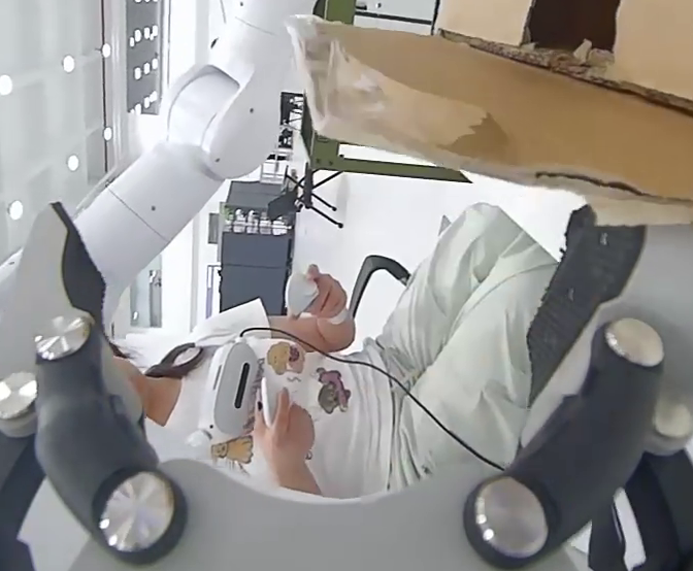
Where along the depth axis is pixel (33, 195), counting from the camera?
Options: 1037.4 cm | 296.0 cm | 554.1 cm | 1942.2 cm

554.1 cm

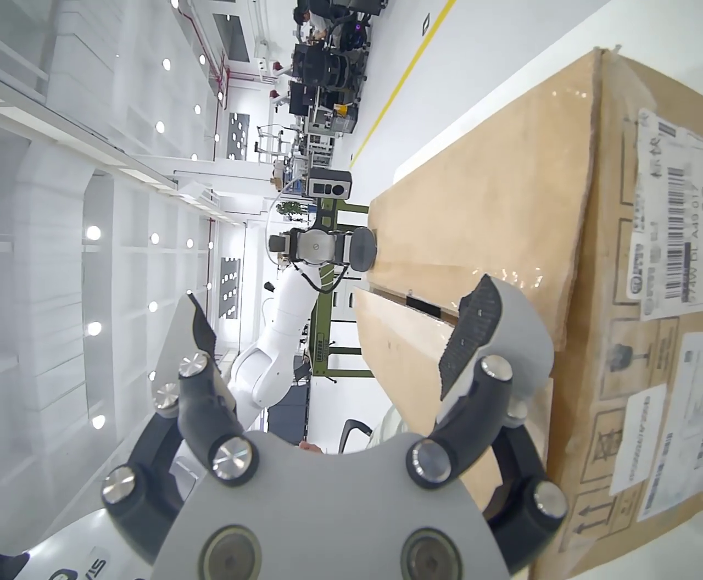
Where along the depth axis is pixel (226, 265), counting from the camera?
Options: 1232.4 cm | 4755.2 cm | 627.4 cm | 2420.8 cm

627.4 cm

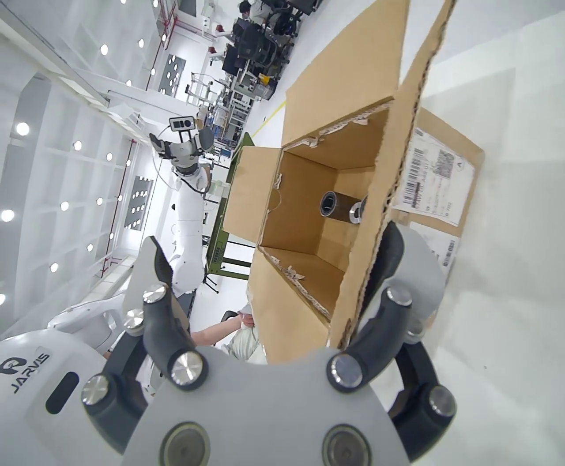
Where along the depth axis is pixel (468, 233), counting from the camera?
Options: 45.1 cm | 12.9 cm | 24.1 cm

24.1 cm

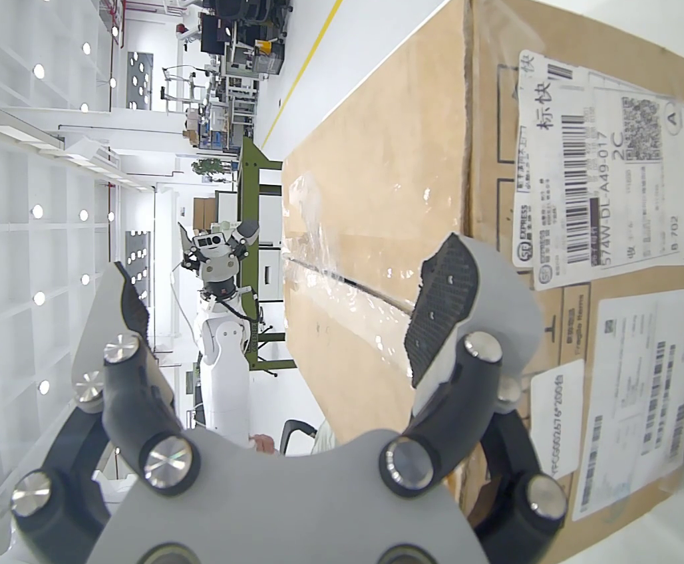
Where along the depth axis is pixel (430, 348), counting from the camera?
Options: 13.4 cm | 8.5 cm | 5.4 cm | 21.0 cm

8.5 cm

